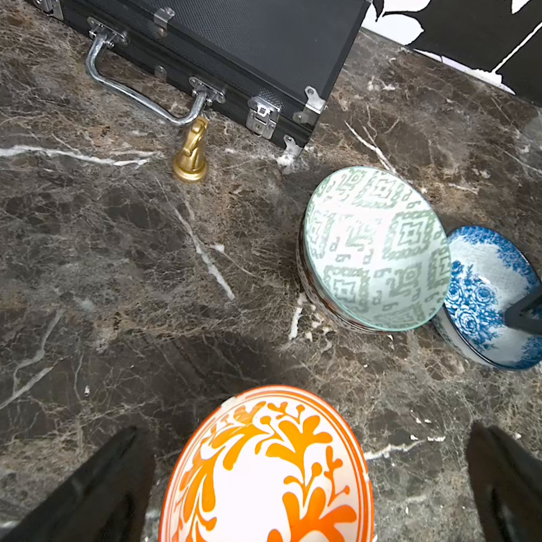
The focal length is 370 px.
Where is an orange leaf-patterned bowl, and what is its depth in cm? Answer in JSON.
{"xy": [270, 493], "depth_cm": 22.9}
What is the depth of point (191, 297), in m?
0.275
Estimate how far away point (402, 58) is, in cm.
50.0
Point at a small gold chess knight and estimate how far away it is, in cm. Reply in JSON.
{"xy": [190, 162], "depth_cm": 29.4}
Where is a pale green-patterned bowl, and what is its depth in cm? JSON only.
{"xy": [375, 235], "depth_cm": 31.2}
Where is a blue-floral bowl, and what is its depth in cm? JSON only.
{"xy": [494, 278], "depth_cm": 34.2}
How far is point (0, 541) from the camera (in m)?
0.060
